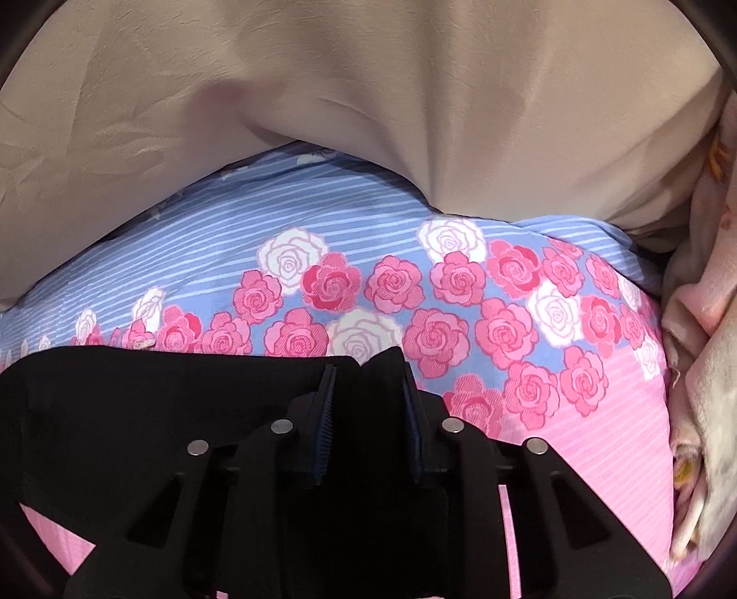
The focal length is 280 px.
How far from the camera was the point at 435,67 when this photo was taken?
0.277 feet

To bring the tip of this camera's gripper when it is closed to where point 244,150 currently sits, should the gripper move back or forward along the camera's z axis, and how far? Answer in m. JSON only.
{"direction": "forward", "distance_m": 0.038}

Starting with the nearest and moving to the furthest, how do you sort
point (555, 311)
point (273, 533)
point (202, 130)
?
1. point (273, 533)
2. point (202, 130)
3. point (555, 311)

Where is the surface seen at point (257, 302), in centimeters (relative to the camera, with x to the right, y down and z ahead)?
(-6.7, 0.1, 16.5)

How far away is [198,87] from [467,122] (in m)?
0.13

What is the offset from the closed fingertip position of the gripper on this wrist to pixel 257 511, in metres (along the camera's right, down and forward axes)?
(-0.024, 0.008, -0.085)

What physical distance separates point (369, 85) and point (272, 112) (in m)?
0.06

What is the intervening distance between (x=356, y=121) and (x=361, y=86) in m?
0.03

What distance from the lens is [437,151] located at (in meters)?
0.13

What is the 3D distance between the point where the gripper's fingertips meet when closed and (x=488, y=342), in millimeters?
70

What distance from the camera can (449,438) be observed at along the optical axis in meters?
0.07

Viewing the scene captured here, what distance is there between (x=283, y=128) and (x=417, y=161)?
83 mm

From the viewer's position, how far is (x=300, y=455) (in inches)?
2.67

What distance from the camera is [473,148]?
12.7cm

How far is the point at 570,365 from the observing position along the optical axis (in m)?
0.14

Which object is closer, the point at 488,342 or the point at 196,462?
the point at 196,462

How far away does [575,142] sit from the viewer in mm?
109

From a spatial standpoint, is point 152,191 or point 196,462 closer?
point 196,462

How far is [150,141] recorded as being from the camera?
0.11 metres

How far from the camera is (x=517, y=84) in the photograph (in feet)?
0.27

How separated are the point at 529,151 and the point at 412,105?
2.75 inches

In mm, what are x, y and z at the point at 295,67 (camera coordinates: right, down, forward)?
(-32, -106, 95)

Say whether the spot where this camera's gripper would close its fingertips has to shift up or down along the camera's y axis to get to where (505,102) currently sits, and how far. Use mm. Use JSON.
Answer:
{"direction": "up", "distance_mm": 128}

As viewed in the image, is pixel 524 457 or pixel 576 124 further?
pixel 576 124

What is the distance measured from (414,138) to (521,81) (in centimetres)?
6.7

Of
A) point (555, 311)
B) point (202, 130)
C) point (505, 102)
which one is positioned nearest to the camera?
point (505, 102)

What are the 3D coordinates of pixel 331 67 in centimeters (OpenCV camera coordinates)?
(-1.5, -10.4, 9.5)
